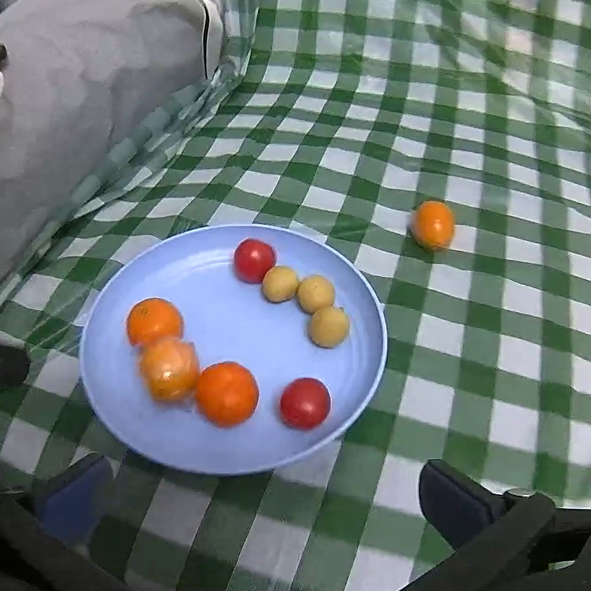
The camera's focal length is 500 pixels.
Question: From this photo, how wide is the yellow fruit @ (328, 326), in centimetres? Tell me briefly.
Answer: To grasp the yellow fruit @ (328, 326), the gripper must open about 2.7 centimetres.

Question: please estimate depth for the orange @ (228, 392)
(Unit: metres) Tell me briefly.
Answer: From the lens, the orange @ (228, 392) is about 0.287 metres away.

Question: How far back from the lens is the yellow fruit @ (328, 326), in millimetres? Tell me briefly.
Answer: The yellow fruit @ (328, 326) appears at a camera distance of 324 millimetres.

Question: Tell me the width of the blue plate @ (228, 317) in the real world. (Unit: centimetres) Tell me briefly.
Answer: The span of the blue plate @ (228, 317) from edge to edge is 19.6 centimetres.

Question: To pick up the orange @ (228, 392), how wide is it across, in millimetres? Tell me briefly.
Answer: The real width of the orange @ (228, 392) is roughly 37 millimetres.

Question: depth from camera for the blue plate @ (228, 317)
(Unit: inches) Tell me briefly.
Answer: Looking through the camera, the blue plate @ (228, 317) is about 13.8 inches away.

